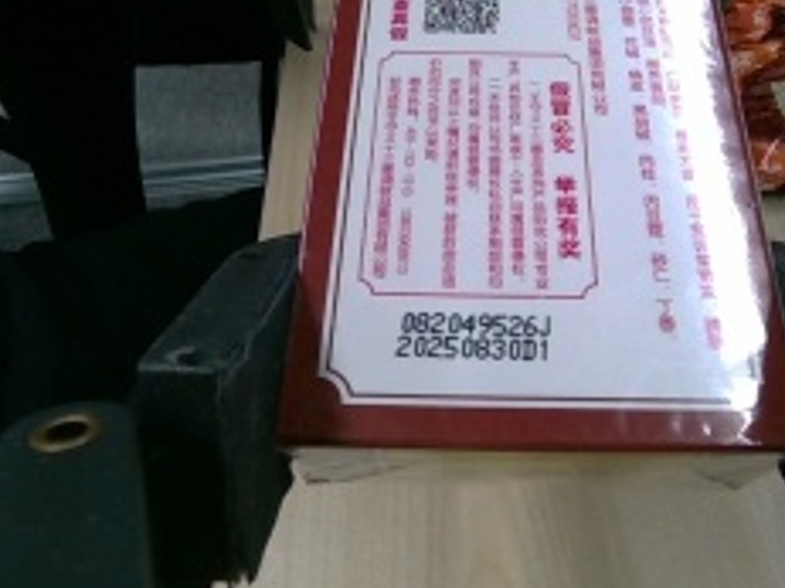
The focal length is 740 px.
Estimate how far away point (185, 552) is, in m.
0.066
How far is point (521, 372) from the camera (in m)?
0.075
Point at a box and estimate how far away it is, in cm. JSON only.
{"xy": [538, 331], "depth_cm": 7.6}
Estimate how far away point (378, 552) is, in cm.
18.9
